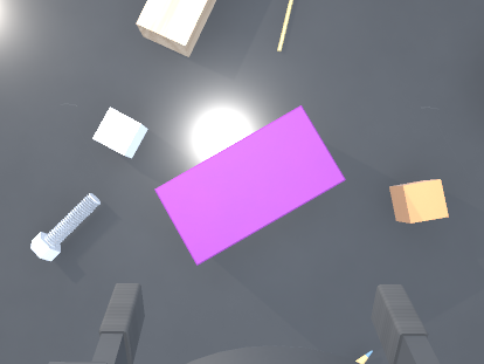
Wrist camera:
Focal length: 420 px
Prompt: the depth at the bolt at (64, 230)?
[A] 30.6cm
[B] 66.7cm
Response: A

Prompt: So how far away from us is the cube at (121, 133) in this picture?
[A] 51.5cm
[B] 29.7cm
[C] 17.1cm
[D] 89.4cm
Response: B

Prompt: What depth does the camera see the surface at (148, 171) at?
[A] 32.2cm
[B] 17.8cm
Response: A

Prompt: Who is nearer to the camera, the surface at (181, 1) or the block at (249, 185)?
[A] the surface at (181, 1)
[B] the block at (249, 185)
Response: B

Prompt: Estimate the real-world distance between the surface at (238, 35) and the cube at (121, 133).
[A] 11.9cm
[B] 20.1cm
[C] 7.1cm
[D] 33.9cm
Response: A

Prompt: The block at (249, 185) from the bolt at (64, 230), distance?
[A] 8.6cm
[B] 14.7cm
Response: B

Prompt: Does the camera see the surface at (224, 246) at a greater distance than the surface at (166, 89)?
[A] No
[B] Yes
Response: A

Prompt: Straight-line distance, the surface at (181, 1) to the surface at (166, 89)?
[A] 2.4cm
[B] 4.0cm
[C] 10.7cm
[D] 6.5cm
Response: D

